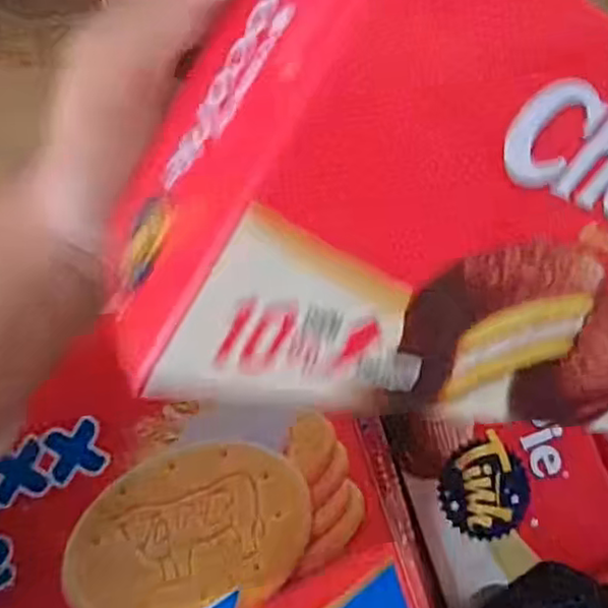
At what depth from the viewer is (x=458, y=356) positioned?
18.3 cm

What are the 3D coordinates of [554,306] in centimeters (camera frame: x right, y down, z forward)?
(7.3, 0.0, 18.8)

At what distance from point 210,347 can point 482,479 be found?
0.308 m

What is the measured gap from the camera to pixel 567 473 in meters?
0.403

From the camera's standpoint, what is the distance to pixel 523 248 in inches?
6.59

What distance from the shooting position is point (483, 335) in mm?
183

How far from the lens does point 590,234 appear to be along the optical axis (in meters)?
0.172

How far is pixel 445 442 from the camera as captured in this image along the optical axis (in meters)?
0.416

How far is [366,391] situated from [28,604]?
22.7cm

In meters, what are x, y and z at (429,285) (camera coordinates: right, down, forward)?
(0.032, -0.006, 0.163)

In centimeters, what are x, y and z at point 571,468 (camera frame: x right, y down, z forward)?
(16.1, 9.3, 40.3)

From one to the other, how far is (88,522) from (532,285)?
23.7 centimetres

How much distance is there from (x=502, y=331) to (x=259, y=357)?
72 millimetres

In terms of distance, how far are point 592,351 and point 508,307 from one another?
0.050m

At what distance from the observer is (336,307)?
0.160 meters

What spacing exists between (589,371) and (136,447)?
0.671 feet

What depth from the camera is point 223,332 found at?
0.485 feet

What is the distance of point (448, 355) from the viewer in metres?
0.181
